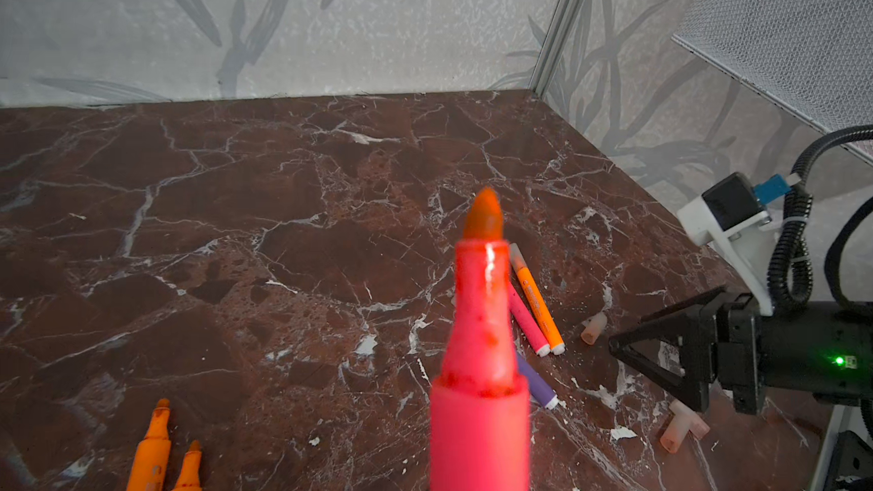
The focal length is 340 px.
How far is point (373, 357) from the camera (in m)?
0.287
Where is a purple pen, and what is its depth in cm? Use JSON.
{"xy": [541, 392], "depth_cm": 30.3}
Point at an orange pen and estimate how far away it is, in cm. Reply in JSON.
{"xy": [143, 472], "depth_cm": 19.4}
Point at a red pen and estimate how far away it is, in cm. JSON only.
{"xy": [481, 398], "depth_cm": 4.5}
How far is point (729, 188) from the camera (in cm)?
23.7
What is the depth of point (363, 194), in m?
0.397
